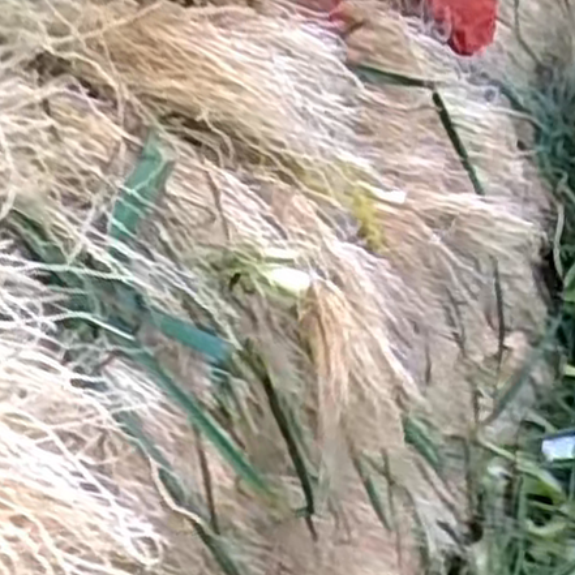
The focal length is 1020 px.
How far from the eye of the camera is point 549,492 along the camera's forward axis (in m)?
1.231

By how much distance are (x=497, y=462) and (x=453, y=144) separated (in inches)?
21.29

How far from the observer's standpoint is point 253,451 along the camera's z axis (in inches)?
24.43

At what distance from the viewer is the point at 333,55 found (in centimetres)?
64.8

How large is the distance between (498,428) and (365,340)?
0.754 metres

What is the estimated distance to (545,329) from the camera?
1406mm

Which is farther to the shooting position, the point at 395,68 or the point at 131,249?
the point at 395,68

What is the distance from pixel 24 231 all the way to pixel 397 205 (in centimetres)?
33.5

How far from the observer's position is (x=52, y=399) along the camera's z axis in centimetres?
39.9

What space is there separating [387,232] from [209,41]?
0.782ft

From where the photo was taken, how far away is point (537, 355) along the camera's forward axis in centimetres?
134.5

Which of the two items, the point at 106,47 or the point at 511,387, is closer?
the point at 106,47

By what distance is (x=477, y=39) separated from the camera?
871 mm

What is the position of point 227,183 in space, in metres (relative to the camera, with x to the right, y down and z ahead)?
(-0.032, -0.056, 0.556)

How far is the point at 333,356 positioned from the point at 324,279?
0.147 feet

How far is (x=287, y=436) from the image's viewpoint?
2.148 feet

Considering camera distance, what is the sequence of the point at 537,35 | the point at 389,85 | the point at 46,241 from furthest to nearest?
1. the point at 537,35
2. the point at 389,85
3. the point at 46,241

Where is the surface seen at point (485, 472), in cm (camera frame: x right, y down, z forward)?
(24.3, 22.8, 123.7)

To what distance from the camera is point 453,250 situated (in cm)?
79.7

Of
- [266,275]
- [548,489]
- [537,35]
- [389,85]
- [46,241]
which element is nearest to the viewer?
[46,241]

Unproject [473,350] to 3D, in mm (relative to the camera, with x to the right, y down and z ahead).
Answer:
(243, 82, 1314)

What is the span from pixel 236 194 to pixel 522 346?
0.855m

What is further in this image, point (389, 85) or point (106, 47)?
point (389, 85)
